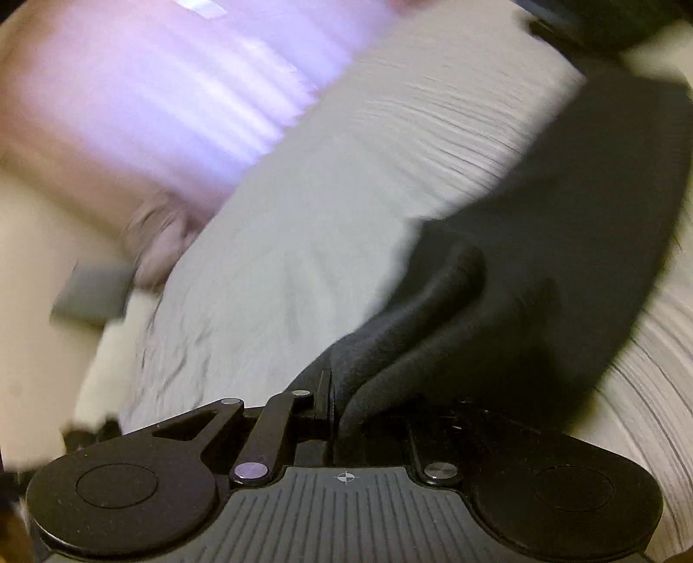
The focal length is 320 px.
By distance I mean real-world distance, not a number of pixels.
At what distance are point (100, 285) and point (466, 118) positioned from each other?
4.855 ft

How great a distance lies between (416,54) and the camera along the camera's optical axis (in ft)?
2.135

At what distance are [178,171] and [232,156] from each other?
33.7cm

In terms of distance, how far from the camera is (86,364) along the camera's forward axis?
3.032ft

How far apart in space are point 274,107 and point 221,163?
42.5cm

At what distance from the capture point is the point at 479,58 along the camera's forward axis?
1.457ft

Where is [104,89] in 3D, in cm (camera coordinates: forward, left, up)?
(107.8, 126.5, 111.9)

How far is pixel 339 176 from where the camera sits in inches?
22.50

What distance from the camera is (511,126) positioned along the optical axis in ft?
1.033

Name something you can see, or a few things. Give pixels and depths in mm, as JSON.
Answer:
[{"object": "bright curtain", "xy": [152, 87], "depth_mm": 1164}]

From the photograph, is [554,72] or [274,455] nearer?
[274,455]

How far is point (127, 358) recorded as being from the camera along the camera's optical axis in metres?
0.937

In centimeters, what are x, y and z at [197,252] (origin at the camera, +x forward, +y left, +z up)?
(104.8, 49.9, 15.1)

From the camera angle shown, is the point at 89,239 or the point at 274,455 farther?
the point at 89,239

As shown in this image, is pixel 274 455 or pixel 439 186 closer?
pixel 274 455

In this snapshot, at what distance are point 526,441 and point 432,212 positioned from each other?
0.326m

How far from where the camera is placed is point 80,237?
135.0 centimetres

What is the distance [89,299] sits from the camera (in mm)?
1065
